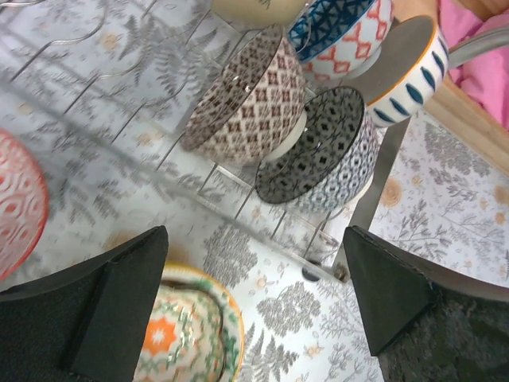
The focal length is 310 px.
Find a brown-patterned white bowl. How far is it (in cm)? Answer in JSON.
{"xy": [244, 117], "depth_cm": 18.8}
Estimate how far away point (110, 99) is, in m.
0.284
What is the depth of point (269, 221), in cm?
33.2
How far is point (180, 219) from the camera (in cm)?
29.7
